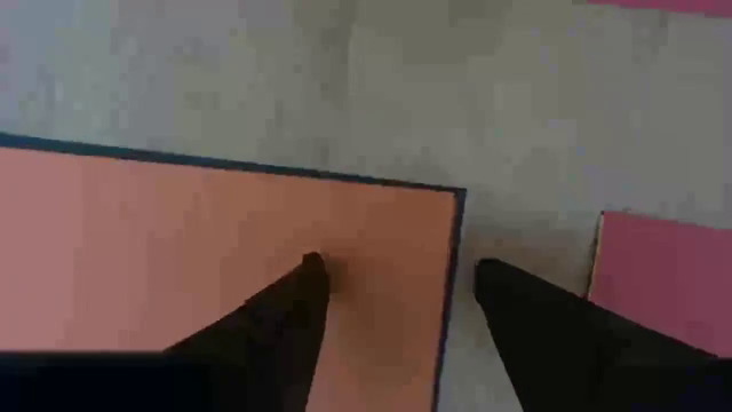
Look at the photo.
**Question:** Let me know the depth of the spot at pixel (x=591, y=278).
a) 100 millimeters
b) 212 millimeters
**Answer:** a

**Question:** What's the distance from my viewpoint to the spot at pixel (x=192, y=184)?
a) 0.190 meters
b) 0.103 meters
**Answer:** b

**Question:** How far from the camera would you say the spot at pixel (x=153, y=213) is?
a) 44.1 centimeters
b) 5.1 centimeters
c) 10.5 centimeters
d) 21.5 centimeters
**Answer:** c

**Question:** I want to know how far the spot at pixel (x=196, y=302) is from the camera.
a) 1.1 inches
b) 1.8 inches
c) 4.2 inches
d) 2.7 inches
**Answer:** c

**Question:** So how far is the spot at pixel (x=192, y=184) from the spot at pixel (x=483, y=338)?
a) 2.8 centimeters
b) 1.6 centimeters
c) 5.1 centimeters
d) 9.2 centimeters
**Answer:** d

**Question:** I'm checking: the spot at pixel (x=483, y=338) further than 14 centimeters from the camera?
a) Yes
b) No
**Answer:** b

